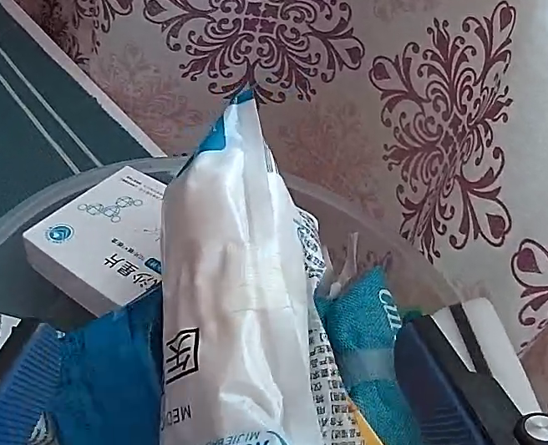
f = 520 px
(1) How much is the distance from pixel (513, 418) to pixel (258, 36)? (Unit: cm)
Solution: 29.1 cm.
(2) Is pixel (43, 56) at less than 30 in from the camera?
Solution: Yes.
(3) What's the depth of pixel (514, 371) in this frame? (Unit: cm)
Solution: 15.6 cm.
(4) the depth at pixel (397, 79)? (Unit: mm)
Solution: 284 mm.
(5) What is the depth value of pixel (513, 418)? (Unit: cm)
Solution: 7.8 cm.
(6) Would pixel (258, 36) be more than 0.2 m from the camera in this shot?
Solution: Yes.
